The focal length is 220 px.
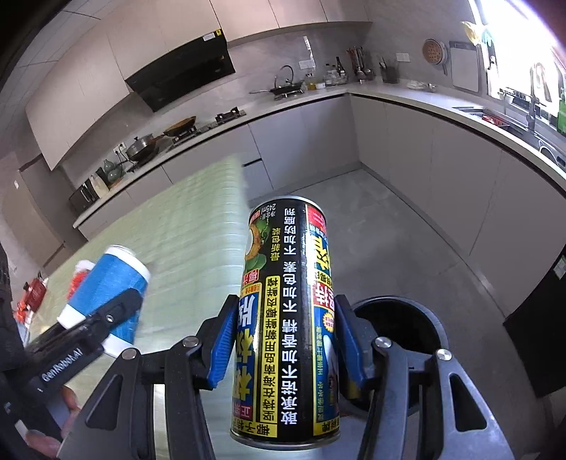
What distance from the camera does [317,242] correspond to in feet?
0.36

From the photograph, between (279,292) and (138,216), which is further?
(138,216)

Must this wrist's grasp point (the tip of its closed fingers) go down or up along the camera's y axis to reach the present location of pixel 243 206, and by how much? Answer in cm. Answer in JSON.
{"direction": "up", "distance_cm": 10.9}

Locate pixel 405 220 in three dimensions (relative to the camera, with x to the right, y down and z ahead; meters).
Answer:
(0.838, -0.167, 1.341)

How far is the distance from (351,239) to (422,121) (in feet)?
2.85

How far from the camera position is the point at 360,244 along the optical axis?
1.33 meters

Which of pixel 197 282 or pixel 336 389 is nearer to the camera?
pixel 336 389

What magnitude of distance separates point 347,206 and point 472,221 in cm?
95.0

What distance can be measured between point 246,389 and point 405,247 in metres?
1.35

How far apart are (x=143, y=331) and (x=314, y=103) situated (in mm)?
1745

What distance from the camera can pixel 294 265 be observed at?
0.324ft

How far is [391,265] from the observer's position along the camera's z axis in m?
1.15

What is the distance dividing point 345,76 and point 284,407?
2.30 meters

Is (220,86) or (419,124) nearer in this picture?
(419,124)

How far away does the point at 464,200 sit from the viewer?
0.81 m

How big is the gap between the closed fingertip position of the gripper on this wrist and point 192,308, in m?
0.17

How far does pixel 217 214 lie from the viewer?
373 millimetres

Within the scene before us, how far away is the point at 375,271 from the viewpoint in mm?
1162

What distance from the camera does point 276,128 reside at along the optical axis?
150.7 centimetres

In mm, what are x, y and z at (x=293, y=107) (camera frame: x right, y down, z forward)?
(63, -1042, 1427)

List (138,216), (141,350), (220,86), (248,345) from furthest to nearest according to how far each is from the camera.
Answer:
(220,86) → (138,216) → (141,350) → (248,345)

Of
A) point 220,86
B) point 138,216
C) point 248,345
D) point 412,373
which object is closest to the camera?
point 412,373

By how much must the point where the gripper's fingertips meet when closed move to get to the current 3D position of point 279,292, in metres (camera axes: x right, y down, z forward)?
(-0.004, -0.016, -0.037)

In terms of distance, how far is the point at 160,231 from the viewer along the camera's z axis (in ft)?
1.35

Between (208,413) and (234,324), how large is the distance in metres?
0.14

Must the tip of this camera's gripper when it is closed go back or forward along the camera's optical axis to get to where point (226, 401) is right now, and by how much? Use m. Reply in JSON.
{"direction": "forward", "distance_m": 0.024}

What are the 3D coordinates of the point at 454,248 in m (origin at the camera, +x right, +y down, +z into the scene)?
(1.029, 0.028, 1.030)
